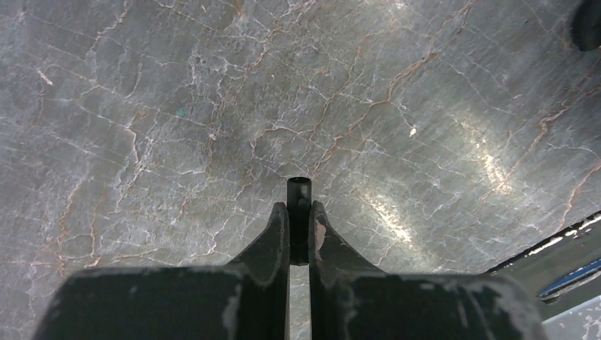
Let me know whether pixel (512,104) is farther from the camera than 30 cm. Return a boolean.

False

At what distance from the camera does pixel (305,200) appear in centimeters? Leave out the unit.

13.2

Not the pixel distance, the real one: how far is pixel (24,32) from pixel (234,59) in centimeters? Leave out the unit.

8.1

Need to know how much deeper pixel (24,32) is than pixel (176,315). Measure in centimeters. Leave out the unit.

8.7

Of the two, pixel (228,150) and pixel (234,59), which is closest to the camera?

pixel (234,59)

How far away from the viewer does pixel (298,100) sit in centimeters? Leave out the unit.

15.0

